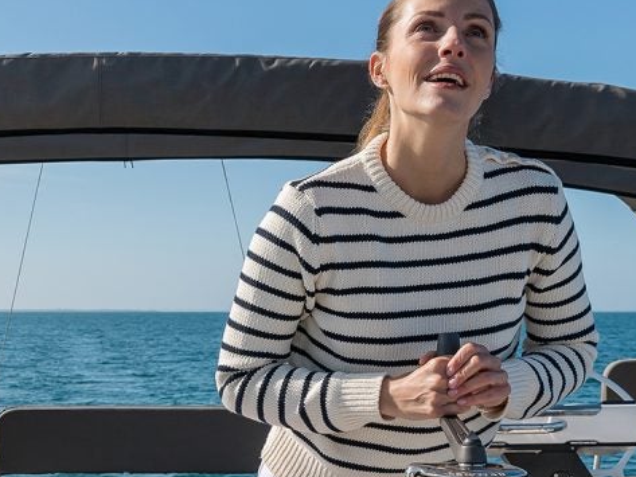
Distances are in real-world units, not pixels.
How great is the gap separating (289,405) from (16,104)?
5.60 ft

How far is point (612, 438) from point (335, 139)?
1.03m

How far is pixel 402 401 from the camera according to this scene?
1206mm

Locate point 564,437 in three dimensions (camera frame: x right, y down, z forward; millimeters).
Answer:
(592, 491, 2744)

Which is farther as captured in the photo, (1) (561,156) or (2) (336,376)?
(1) (561,156)

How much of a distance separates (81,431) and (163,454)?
0.32m

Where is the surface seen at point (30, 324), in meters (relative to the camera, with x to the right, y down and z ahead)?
(-17.59, 5.23, 64.05)

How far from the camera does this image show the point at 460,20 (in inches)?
52.2

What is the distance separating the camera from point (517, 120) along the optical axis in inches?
112

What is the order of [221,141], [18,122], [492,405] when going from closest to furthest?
[492,405] < [18,122] < [221,141]

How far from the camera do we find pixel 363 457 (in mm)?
1331

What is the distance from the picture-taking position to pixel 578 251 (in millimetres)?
1492

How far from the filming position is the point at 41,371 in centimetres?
2998

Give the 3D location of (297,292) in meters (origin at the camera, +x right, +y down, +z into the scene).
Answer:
(-0.03, 0.07, 1.32)

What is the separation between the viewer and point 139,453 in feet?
12.8

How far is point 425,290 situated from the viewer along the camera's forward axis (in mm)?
1357

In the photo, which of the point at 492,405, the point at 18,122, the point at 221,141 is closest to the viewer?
the point at 492,405

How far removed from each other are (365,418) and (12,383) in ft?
89.3

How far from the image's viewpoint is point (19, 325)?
61.9 meters

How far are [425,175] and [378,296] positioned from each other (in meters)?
0.16

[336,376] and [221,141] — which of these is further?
[221,141]

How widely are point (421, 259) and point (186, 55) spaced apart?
1.58m

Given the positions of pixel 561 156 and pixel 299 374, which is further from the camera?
pixel 561 156
